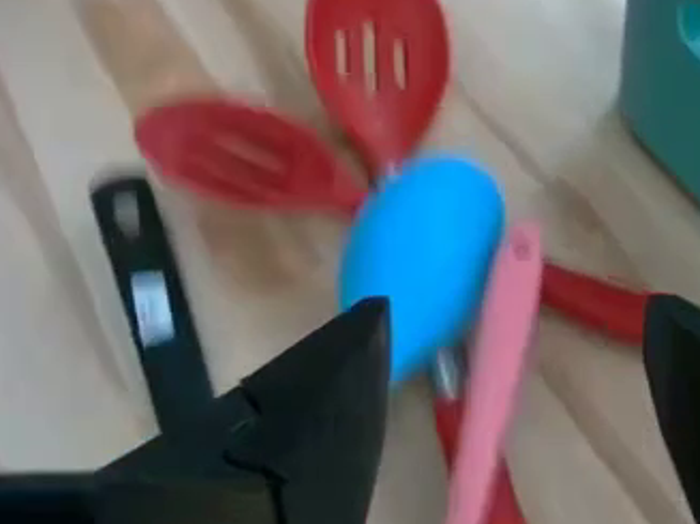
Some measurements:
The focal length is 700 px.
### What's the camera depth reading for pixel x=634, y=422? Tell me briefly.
Pixel x=634, y=422 lies at roughly 24.5 cm from the camera.

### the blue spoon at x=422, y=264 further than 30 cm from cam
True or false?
False.

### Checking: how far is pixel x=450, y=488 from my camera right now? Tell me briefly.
The z-distance from the camera to pixel x=450, y=488 is 24.2 cm.

